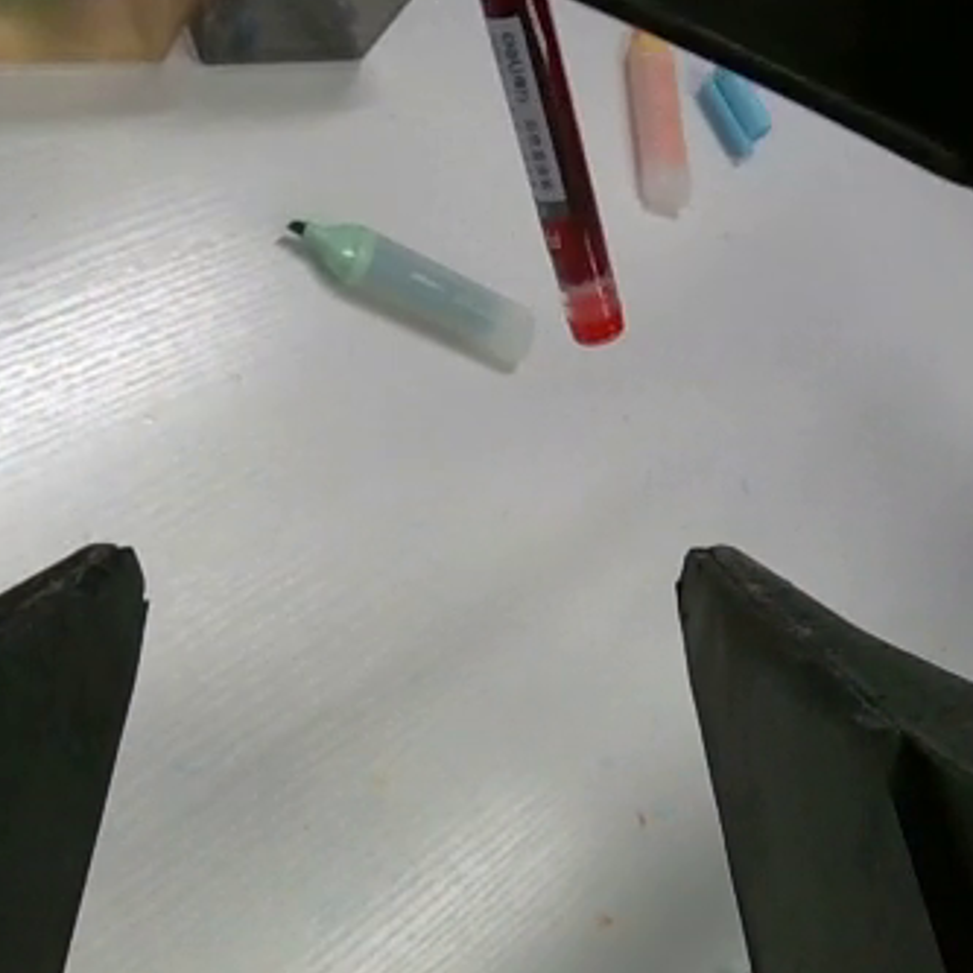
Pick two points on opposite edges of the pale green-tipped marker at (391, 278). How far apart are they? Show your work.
Physical size: about 10.4 cm
Opposite edges: (291, 228), (529, 347)
Size in the image = sqrt((529 - 291)^2 + (347 - 228)^2) = 266 px
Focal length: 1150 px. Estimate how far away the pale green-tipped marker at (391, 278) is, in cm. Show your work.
Distance = focal length * physical size / size in the image = 1150 * 10.4 / 266 = 45.0 cm
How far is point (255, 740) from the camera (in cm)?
35.4
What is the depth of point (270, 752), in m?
0.355
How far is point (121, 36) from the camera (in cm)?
39.1
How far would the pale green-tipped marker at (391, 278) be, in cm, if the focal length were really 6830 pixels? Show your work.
Distance = focal length * physical size / size in the image = 6830 * 10.4 / 266 = 267.0 cm
